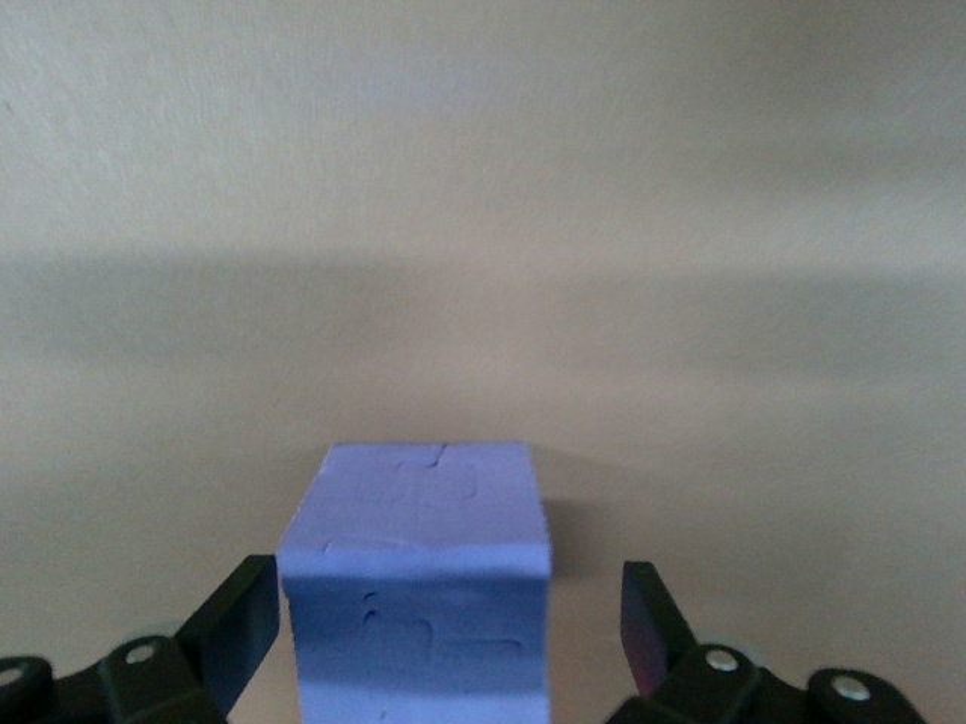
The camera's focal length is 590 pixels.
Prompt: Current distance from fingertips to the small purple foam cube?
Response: Around 4.1 centimeters

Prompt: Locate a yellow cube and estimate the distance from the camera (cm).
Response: Not in the image

